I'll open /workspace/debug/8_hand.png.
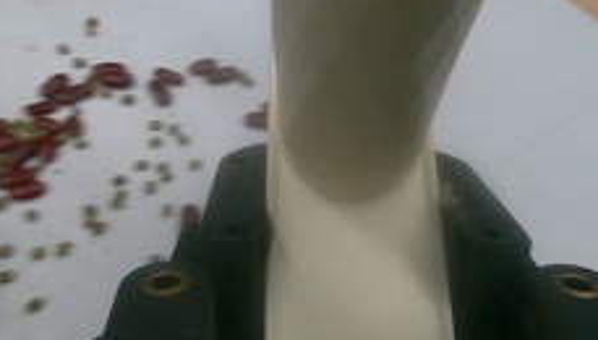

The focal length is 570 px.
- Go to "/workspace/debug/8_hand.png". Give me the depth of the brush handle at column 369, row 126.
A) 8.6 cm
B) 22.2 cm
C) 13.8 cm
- A
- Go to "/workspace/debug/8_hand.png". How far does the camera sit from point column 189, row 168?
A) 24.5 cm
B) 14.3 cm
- A
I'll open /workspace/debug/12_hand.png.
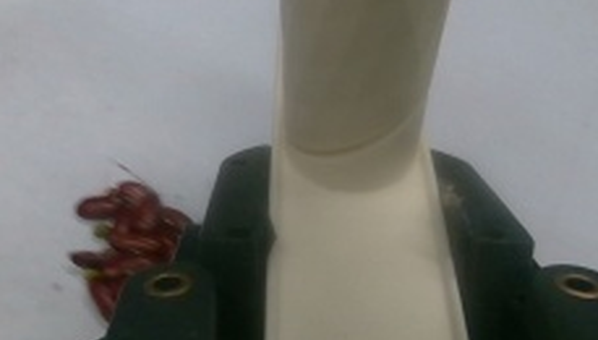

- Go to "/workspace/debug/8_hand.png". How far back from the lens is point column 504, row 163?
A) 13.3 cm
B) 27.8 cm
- B
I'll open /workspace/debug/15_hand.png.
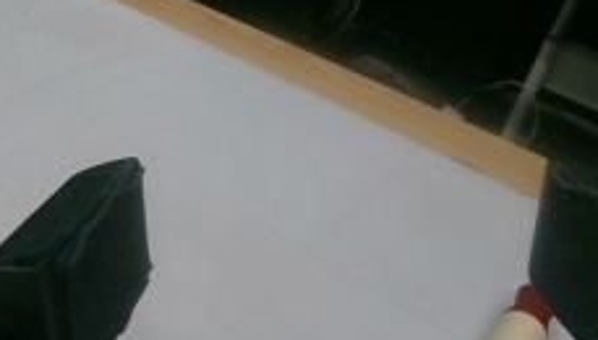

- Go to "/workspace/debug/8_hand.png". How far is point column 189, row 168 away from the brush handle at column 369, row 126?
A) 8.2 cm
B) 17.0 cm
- B
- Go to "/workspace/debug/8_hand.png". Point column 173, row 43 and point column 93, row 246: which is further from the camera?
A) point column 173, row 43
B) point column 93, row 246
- A
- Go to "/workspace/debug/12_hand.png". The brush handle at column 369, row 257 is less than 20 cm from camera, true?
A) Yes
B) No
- A
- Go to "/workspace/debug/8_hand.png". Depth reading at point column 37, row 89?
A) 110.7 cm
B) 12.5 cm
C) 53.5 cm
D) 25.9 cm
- D
